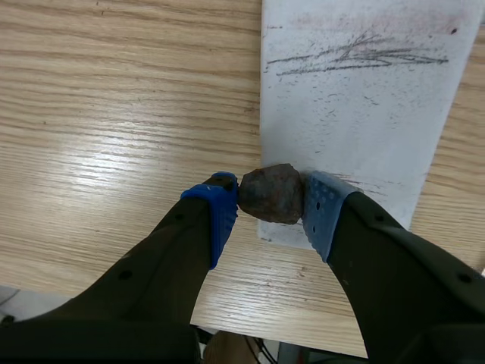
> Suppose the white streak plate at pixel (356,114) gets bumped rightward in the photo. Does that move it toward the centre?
no
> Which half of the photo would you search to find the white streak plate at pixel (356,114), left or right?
right
